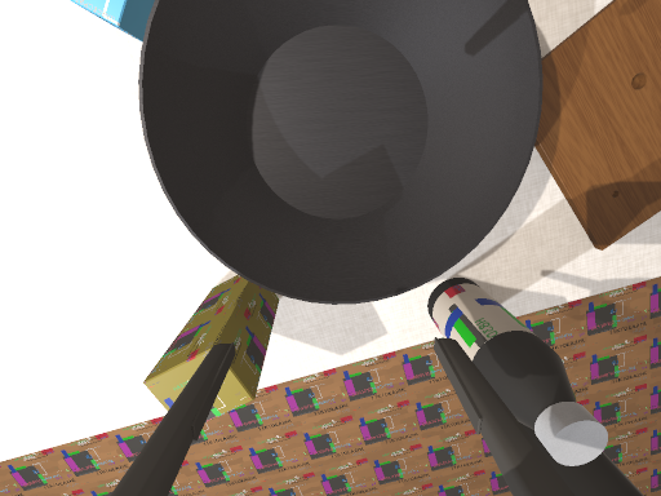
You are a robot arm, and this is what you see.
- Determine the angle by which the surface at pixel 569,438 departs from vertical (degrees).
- 90°
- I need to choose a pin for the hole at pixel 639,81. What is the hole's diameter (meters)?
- 0.012 metres
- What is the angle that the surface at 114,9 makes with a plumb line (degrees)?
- 89°
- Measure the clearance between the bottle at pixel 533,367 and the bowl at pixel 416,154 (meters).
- 0.049 metres
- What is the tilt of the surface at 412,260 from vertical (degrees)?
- 32°
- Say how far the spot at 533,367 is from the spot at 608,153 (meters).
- 0.203 metres
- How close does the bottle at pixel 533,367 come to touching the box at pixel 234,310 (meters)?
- 0.143 metres
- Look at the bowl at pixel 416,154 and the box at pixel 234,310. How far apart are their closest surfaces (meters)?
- 0.017 metres
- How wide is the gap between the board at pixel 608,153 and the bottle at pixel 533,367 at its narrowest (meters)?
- 0.106 metres
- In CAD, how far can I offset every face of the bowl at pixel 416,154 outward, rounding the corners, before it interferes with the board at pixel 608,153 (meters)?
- 0.048 metres
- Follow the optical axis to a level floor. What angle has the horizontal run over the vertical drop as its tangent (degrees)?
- 17°
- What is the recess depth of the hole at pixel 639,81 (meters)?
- 0.007 metres
